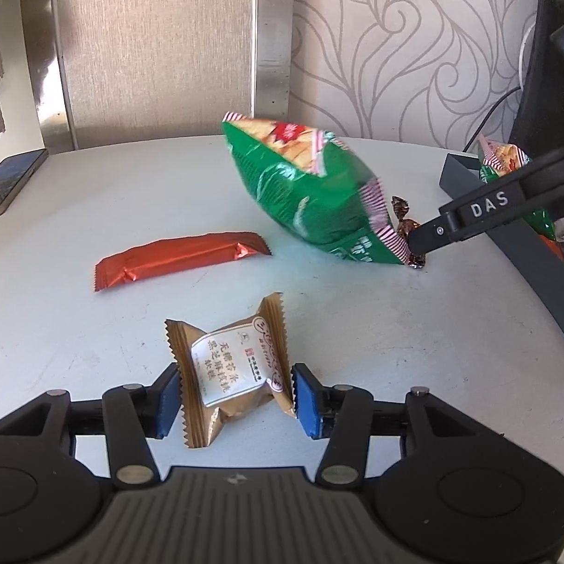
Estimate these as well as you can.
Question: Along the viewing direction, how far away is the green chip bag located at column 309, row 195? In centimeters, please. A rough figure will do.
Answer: approximately 18 centimeters

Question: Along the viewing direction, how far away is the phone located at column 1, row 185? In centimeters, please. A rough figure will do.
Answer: approximately 33 centimeters

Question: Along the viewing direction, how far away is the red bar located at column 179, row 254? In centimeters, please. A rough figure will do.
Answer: approximately 22 centimeters

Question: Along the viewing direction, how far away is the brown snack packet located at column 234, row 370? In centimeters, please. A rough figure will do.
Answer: approximately 14 centimeters

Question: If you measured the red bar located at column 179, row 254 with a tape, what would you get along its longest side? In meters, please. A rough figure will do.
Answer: approximately 0.12 meters

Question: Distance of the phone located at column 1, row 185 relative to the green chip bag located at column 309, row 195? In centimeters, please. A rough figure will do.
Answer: approximately 36 centimeters

